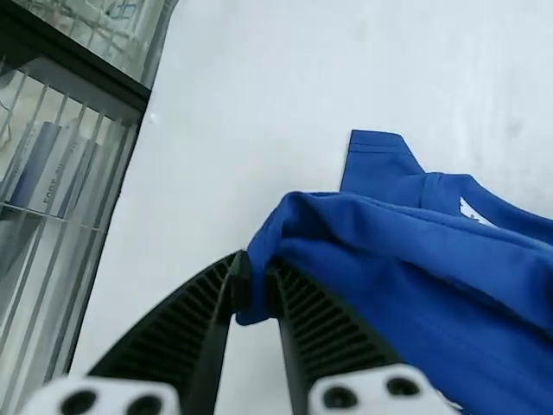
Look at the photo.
[request] Which lies at a shorter distance from the camera: the surface at (104, 179) or the surface at (400, 104)?
[reply] the surface at (400, 104)
[request] What's nearer the camera in this picture, the surface at (40, 354) or the surface at (302, 371)?
[reply] the surface at (302, 371)
[request] The surface at (104, 179) from the surface at (391, 88), distance, in cm?
[reply] 50.3 centimeters
[request] Of the two, the surface at (378, 381) and the surface at (391, 88), which is closest to the camera?
[reply] the surface at (378, 381)
[request] Depth reading at the surface at (380, 387), in cm?
[reply] 7.3 centimeters
